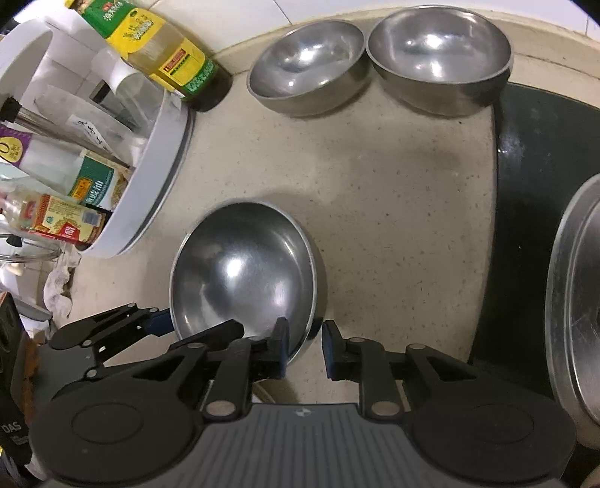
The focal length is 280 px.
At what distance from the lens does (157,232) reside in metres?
0.315

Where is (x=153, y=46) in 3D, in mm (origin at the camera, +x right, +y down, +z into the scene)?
(-165, -238, 210)

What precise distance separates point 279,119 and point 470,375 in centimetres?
27.1

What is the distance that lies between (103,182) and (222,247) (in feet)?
0.699

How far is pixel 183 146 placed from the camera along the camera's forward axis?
1.044ft

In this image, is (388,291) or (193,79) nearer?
(388,291)

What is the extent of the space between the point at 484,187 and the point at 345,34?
176 mm

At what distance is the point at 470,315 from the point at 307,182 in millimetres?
159

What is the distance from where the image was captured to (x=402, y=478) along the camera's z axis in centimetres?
3.5

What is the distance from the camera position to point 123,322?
17.8cm

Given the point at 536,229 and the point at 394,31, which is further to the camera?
the point at 394,31

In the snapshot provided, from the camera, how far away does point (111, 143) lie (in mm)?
277

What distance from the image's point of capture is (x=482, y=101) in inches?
5.45

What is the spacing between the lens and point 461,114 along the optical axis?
161 millimetres

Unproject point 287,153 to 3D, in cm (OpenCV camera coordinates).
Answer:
(-1.3, -9.7, 24.3)

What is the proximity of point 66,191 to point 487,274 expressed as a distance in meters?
0.412

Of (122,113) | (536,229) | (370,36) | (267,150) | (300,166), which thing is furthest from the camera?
(122,113)

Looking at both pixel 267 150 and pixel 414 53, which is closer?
pixel 414 53

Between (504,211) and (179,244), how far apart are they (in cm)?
30.1

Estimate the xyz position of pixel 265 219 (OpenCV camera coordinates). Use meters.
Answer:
(-0.021, -0.024, 0.167)

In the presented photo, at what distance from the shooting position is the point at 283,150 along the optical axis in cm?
24.7

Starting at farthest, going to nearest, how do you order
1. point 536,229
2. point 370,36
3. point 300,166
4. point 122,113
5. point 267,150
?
point 122,113, point 267,150, point 300,166, point 370,36, point 536,229

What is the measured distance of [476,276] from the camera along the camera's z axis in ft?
0.499
